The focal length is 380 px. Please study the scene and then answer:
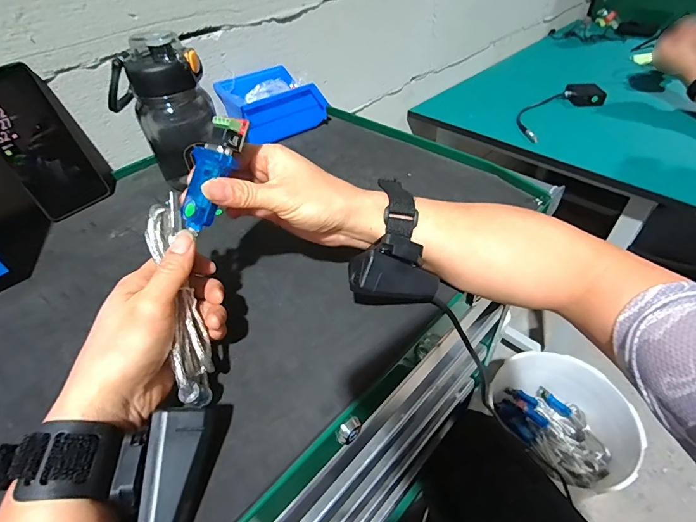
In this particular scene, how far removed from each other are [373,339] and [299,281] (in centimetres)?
9.8

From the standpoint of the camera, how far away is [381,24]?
0.752 m

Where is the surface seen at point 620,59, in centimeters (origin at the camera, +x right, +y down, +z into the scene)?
(78.5, -58.0, 108.4)

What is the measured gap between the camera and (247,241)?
417 millimetres

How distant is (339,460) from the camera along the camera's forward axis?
11.61 inches

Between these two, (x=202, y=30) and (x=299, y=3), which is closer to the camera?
(x=202, y=30)

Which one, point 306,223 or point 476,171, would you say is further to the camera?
point 476,171

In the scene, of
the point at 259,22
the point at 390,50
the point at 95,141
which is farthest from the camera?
the point at 390,50

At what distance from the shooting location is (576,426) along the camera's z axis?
0.936 metres

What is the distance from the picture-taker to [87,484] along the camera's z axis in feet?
0.611

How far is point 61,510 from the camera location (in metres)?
0.177

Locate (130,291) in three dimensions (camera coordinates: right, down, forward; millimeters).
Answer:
(-142, 20, 244)

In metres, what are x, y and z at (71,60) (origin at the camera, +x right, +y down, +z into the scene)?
(-0.323, -0.234, 0.439)

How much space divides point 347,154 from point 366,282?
0.302 meters

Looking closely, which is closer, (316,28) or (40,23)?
(40,23)

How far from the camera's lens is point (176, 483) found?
0.208m

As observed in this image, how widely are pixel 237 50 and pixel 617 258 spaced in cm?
56.5

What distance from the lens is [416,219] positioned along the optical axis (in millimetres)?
305

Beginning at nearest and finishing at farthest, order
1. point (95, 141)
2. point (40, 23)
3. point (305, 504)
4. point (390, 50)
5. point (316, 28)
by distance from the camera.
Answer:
point (305, 504)
point (40, 23)
point (95, 141)
point (316, 28)
point (390, 50)

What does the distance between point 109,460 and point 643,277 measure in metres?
0.385

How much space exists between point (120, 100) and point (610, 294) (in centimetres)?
53.5

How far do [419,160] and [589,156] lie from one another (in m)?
0.452

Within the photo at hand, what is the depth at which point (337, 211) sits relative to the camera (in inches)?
11.58
